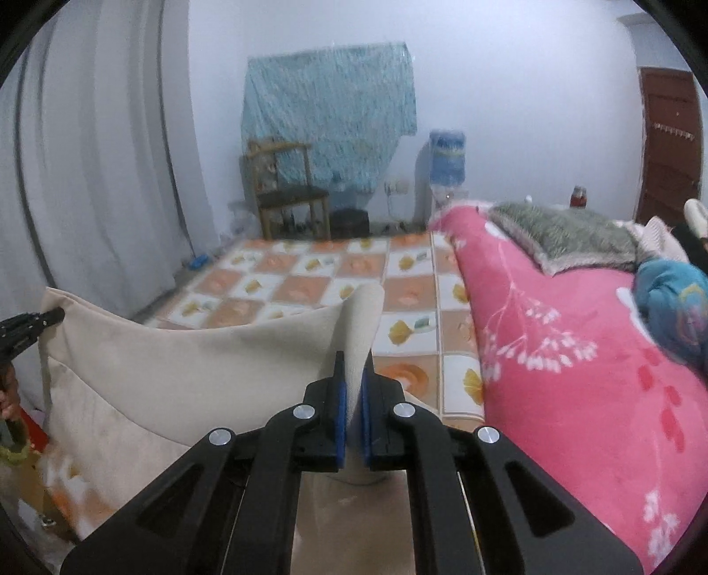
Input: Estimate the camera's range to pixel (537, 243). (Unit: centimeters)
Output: ~49.0 centimeters
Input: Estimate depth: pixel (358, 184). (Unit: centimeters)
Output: ~200.8 centimeters
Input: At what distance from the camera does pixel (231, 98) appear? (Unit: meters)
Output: ~1.635 meters
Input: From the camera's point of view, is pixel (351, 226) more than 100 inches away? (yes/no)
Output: no
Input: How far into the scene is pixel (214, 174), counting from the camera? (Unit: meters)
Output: ~1.734 meters
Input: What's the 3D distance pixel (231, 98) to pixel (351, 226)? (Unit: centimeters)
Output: ~147.1 centimeters
